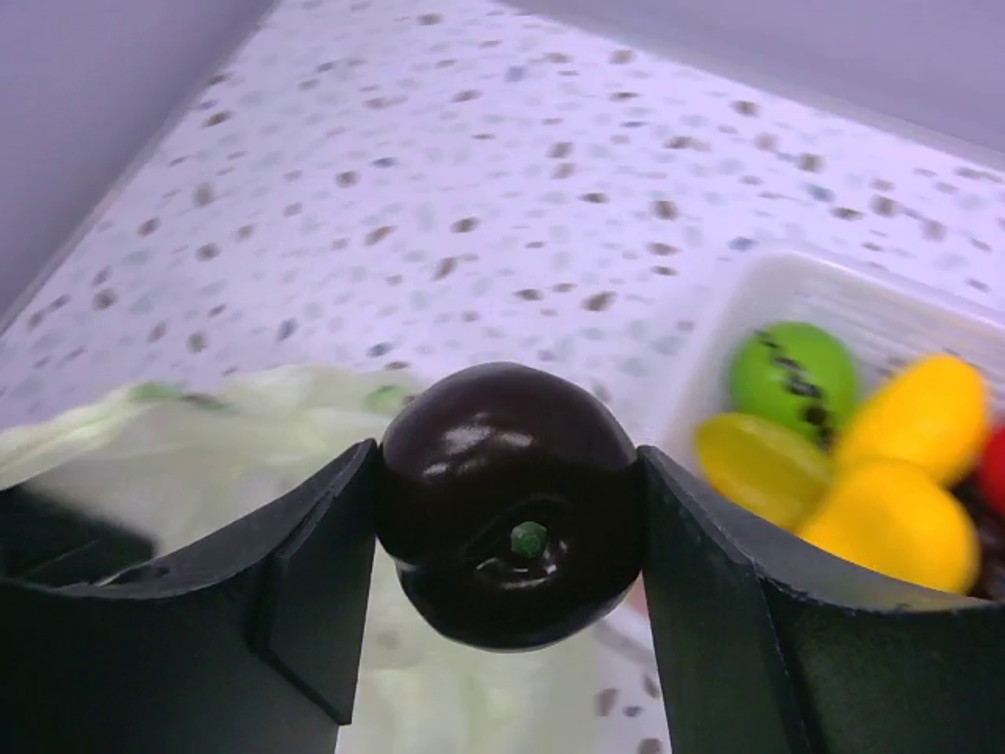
Prompt: Using pixel coordinates with the origin at the top-left corner, does the small dark round fruit near x=511, y=511 have a larger x value than the yellow fruit near x=884, y=519?
Response: No.

Prompt: If an editor dragged the two together until they overlapped, respecting occlusion by depth, which of the small dark round fruit near x=511, y=511 or the yellow fruit near x=884, y=519 would stay fully visible?
Response: The small dark round fruit.

Prompt: Starting your eye at the small dark round fruit near x=511, y=511 in the image and moving it to the yellow fruit near x=884, y=519, does your gaze move right or left?
Response: Right.

Prompt: Would the small dark round fruit near x=511, y=511 need a longer hook than the yellow fruit near x=884, y=519 to pull it in to the camera?
Response: No.

